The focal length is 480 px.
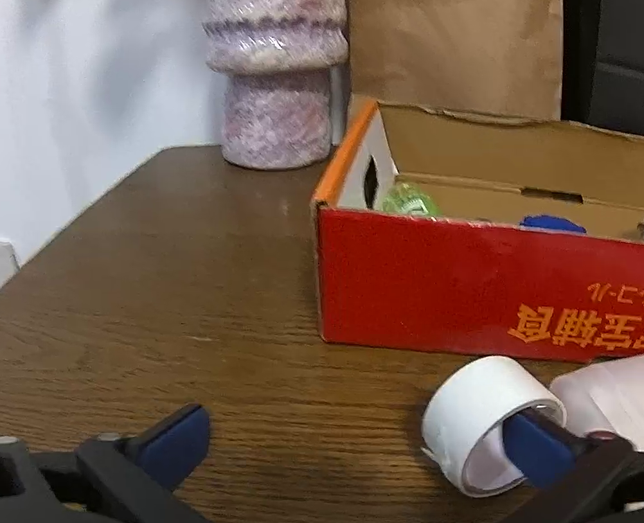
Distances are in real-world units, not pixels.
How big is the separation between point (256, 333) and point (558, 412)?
0.494 feet

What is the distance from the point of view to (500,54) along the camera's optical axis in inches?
15.38

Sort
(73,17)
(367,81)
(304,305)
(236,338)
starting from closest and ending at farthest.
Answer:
(236,338) < (304,305) < (367,81) < (73,17)

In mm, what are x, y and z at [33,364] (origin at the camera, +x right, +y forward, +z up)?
(-153, 216, -51)

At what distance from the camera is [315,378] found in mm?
209

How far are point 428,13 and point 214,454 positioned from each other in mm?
401

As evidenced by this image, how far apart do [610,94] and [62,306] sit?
1.492 feet

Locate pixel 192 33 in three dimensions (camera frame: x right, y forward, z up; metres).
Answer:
(-0.151, 0.492, 0.262)

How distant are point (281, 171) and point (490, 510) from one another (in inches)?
13.89

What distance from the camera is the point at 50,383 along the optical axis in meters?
0.20

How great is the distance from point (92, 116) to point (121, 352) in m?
0.46

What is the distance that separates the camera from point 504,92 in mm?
404

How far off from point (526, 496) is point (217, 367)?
14.5cm

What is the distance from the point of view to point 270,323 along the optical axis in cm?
24.4

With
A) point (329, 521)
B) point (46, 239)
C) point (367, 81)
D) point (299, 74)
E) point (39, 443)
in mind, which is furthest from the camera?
point (46, 239)

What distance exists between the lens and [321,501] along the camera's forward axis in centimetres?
15.4

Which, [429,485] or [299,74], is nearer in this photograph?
[429,485]

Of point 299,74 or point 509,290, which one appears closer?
point 509,290

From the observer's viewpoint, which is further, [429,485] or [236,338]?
[236,338]

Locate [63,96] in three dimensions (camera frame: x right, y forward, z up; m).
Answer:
(-0.348, 0.551, 0.224)

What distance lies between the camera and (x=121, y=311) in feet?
0.84

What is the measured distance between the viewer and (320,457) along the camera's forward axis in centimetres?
17.1

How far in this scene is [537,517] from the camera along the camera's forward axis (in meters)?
0.06
